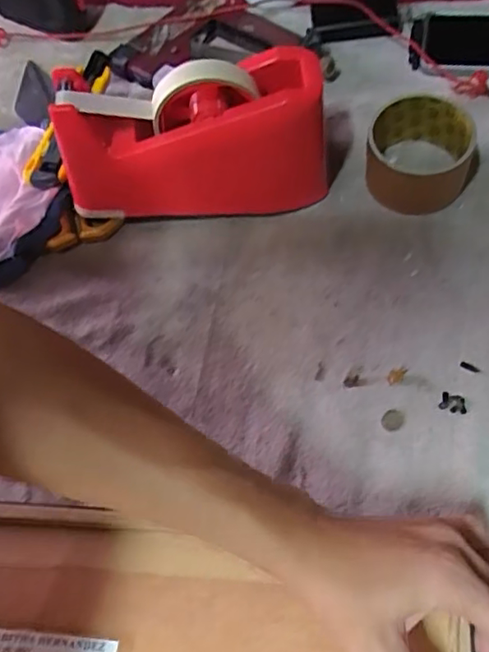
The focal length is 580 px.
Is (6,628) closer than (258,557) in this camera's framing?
No

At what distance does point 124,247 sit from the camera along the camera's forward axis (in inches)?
19.66

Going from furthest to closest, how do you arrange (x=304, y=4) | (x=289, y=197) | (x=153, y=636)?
(x=304, y=4) → (x=289, y=197) → (x=153, y=636)

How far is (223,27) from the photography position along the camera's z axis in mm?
580

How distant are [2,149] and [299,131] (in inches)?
11.16

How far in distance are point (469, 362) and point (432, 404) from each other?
0.143 ft

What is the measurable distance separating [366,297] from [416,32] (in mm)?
291

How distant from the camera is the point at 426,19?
1.818 feet

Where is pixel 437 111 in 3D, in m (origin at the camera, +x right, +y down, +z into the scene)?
(0.158, -0.174, 0.466)

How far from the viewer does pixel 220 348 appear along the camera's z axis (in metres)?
0.439

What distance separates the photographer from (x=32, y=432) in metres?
0.275

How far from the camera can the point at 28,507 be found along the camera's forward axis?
374 millimetres

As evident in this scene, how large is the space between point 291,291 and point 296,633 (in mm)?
242

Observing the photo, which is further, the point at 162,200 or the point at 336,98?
the point at 336,98

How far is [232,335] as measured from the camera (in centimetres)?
44.3

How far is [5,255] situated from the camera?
489mm

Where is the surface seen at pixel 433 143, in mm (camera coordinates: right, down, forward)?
(165, -158, 495)

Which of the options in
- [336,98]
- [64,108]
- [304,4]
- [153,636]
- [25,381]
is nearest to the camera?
[25,381]

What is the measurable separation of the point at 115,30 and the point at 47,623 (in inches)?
21.27

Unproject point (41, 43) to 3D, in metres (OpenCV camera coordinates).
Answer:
(-0.197, -0.277, 0.611)

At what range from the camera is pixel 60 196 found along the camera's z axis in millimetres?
501

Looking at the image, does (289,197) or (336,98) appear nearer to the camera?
(289,197)

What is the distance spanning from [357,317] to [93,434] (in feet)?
0.745
